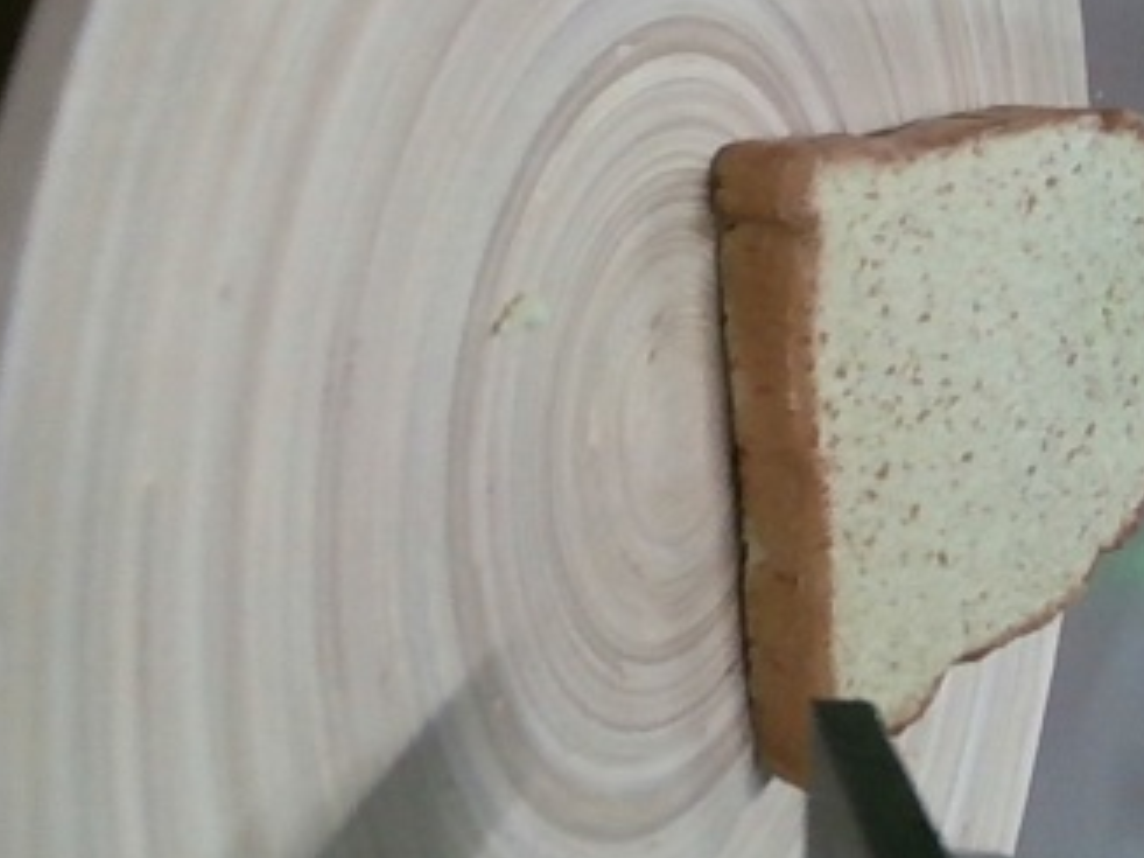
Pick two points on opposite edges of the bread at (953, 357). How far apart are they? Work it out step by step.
True size ≈ 10.0 cm
Opposite edges: (937, 120), (974, 651)
Size in pixels = sqrt((974 - 937)^2 + (651 - 120)^2) = 532 px
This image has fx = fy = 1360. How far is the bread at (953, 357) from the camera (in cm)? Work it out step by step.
Depth = focal length * true size / size in pixels = 1360 * 10.0 / 532 = 25.6 cm
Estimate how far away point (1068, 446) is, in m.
0.278
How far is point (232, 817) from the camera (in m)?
0.115
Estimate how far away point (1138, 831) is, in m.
0.663
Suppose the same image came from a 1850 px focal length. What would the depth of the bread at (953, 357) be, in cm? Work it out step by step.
Depth = focal length * true size / size in pixels = 1850 * 10.0 / 532 = 34.8 cm
